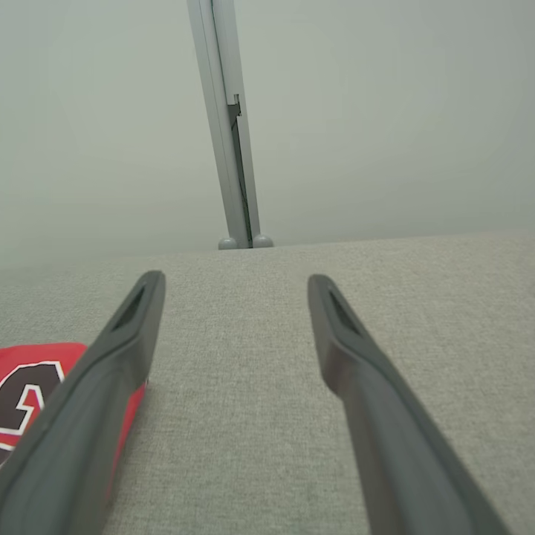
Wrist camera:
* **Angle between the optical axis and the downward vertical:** 60°
